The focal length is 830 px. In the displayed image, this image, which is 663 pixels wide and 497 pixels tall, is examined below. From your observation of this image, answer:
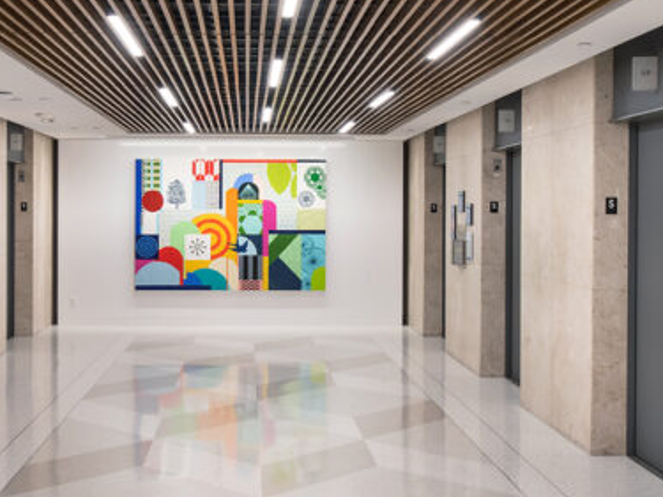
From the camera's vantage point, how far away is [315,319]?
14564 mm

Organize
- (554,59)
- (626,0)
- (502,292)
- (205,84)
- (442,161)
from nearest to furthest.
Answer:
(626,0) < (554,59) < (205,84) < (502,292) < (442,161)

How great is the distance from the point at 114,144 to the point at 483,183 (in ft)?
22.9

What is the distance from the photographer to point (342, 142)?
47.9 ft

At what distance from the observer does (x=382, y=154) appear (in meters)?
14.7

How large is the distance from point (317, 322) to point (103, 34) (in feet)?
30.3

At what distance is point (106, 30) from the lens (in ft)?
19.1

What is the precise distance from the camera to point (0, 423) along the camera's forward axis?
7390 mm

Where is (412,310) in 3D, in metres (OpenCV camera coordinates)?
(1.37, 1.05, 14.51)

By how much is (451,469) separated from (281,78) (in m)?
4.15

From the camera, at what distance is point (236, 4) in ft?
18.4

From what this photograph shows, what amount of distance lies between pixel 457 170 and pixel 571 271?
13.3 ft

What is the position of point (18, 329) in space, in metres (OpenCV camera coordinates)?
(-4.89, 1.27, 12.64)

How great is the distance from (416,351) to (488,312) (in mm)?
2256

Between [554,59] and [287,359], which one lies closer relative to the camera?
[554,59]

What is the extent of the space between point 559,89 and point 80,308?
947 centimetres

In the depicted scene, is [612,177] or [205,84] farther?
[205,84]

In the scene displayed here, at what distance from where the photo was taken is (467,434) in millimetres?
7487

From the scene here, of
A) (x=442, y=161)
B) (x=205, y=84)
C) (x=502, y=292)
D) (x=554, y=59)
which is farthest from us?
(x=442, y=161)

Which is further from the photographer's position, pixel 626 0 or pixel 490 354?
pixel 490 354

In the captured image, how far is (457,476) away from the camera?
626cm

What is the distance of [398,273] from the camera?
14725 mm

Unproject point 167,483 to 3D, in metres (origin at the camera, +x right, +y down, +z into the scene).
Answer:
(-1.18, 1.68, 5.93)
